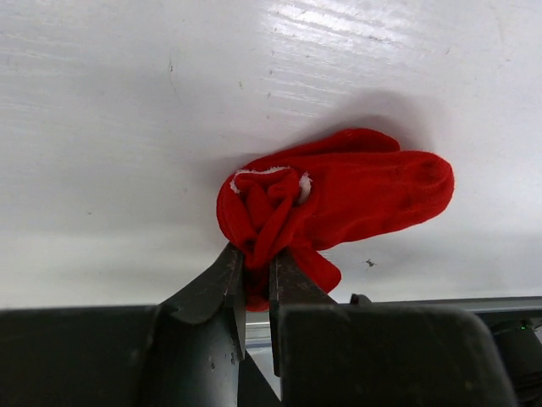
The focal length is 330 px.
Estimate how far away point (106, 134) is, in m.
0.116
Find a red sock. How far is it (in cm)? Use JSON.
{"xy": [347, 186], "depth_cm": 14.0}
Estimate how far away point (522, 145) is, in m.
0.155
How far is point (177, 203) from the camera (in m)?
0.151
